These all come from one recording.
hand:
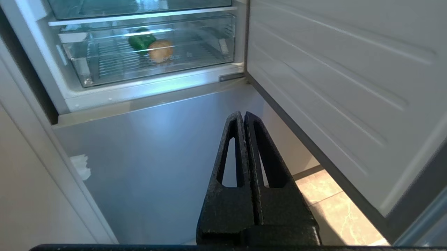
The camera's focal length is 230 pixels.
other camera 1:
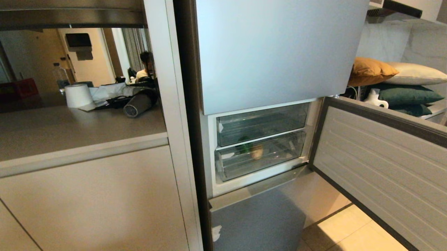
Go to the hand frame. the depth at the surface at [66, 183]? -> Approximately 0.752 m.
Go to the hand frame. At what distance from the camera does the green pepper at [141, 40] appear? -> I'd estimate 0.622 m.
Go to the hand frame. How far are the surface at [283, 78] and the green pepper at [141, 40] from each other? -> Straight line: 0.398 m.
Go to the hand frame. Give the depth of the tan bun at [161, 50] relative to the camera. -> Depth: 0.658 m.
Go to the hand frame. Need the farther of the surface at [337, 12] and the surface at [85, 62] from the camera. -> The surface at [85, 62], it's more distant.
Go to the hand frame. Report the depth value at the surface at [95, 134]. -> 0.608 m from the camera.
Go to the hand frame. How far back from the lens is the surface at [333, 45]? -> Roughly 0.343 m from the viewpoint.
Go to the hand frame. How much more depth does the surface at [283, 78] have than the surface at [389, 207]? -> by 0.210 m
